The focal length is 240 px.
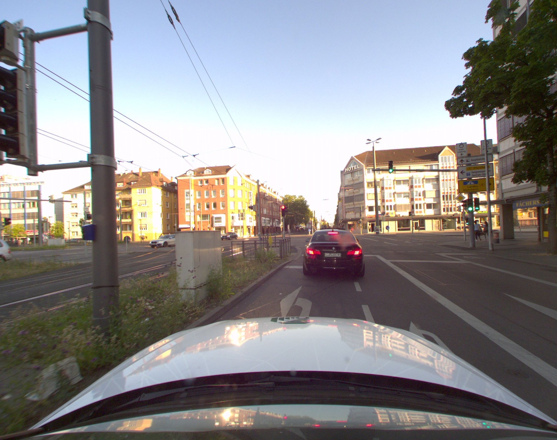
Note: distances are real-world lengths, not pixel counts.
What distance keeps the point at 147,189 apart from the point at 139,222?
918 cm

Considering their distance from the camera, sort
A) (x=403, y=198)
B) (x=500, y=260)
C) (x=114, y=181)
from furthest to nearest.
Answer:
1. (x=403, y=198)
2. (x=500, y=260)
3. (x=114, y=181)

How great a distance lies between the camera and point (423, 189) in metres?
55.1

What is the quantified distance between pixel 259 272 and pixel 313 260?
2.18 metres

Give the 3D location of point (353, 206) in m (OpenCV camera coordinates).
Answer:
(19.47, -3.42, 60.18)

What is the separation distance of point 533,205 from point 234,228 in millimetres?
65987

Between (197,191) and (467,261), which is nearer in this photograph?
(467,261)

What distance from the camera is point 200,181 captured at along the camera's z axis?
66127 millimetres

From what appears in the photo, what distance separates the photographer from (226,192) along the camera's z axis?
64.2m

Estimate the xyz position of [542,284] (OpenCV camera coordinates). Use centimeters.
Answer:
(682, 165, 581)

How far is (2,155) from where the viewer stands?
10.5 ft

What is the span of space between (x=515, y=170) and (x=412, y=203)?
47.0 m

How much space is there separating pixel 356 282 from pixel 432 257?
7.43 m

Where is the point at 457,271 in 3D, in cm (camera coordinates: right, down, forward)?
(602, 170, 766)

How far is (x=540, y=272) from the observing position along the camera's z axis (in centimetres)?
733

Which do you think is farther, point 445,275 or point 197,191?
point 197,191

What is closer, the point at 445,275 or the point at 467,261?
the point at 445,275

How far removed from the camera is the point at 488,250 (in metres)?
13.0

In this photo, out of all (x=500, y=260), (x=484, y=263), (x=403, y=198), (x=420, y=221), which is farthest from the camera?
(x=420, y=221)

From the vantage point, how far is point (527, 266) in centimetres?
836

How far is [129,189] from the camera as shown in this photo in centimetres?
6928

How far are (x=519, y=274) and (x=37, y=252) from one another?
140ft

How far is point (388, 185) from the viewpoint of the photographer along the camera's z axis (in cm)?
5635
